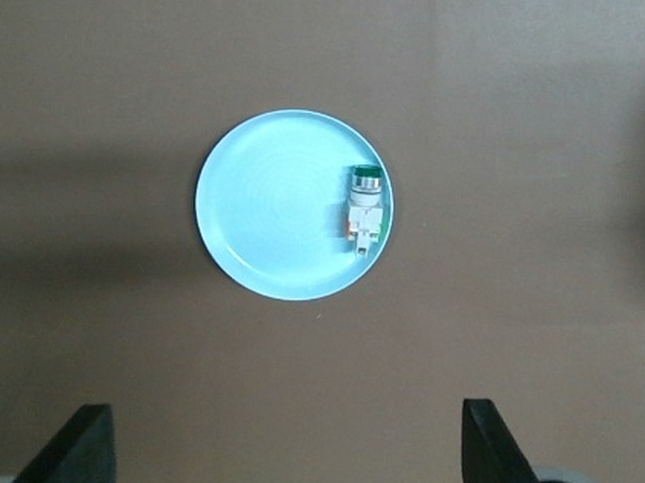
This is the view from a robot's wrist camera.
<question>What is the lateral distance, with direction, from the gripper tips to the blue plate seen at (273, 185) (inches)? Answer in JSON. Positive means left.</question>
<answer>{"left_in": 1.7}</answer>
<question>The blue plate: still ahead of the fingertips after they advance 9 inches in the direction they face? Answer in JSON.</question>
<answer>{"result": true}</answer>
